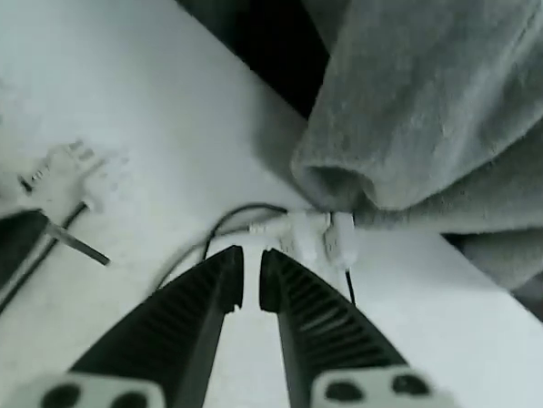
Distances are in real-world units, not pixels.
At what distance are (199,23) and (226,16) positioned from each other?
0.042 metres

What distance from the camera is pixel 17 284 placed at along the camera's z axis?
0.292m

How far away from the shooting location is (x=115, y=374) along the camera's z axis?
0.075 meters

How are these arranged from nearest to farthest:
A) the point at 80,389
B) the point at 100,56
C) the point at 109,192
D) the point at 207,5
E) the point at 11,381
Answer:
the point at 80,389 < the point at 11,381 < the point at 109,192 < the point at 100,56 < the point at 207,5

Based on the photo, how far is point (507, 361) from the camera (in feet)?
1.424

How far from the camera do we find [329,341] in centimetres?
9.0

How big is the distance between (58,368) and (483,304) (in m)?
0.413

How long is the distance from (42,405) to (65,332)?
25.6cm

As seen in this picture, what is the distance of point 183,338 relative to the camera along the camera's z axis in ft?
0.287

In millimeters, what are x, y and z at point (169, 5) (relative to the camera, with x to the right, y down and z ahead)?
(-121, -235, 485)

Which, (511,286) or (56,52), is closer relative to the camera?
(56,52)

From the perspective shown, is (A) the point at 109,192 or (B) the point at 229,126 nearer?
(A) the point at 109,192

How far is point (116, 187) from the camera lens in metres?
0.355

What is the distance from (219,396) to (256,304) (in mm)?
76

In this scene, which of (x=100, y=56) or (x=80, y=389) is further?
(x=100, y=56)

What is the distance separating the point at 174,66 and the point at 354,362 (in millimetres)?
420

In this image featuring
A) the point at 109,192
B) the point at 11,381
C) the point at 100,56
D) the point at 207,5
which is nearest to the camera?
the point at 11,381

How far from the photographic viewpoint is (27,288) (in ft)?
0.965

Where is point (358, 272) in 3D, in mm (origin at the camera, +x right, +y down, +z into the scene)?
(86, 68, 412)

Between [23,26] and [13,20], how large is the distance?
12 mm

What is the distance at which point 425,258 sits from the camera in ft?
1.495

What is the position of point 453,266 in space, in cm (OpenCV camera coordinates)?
(20.2, 6.9, 46.7)

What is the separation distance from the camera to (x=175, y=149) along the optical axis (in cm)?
39.5
